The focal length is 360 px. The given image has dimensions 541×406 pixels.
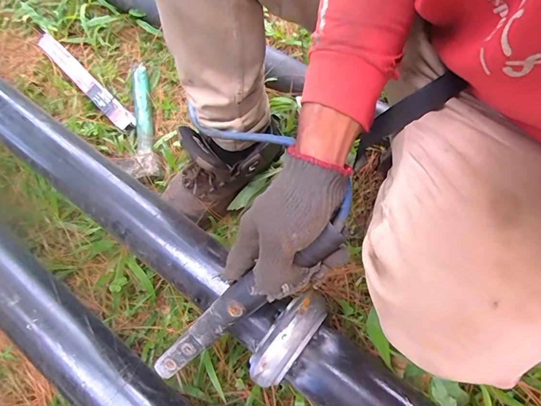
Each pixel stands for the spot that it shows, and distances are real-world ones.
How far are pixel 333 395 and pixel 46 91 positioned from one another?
81.6 cm

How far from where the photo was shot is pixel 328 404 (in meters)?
0.418

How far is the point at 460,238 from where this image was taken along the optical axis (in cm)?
24.0

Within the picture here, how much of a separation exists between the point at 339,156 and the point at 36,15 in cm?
96.0

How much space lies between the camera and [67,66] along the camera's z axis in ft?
2.703

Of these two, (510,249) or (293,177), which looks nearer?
(510,249)

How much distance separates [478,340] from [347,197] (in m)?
0.162

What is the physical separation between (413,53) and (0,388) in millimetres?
795

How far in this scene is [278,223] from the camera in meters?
0.298

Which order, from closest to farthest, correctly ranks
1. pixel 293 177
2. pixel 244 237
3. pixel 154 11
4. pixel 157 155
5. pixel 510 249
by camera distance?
pixel 510 249, pixel 293 177, pixel 244 237, pixel 157 155, pixel 154 11

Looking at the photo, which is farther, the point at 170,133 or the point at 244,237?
the point at 170,133

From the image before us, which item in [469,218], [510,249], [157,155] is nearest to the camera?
[510,249]

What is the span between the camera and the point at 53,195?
67.7 centimetres

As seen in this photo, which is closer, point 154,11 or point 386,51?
point 386,51

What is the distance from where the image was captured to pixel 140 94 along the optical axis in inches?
29.95

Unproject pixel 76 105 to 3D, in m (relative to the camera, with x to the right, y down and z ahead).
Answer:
(-0.407, -0.204, 0.765)

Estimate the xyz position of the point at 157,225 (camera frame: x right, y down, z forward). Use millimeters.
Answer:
(-157, 32, 504)

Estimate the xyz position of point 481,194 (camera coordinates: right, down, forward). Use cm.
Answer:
(15.4, -0.6, 25.8)

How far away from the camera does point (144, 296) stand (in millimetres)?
621

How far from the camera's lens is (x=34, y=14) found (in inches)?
35.62

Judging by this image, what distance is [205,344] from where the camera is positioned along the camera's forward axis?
396mm

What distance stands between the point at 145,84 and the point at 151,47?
124 millimetres

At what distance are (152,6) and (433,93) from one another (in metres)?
0.724
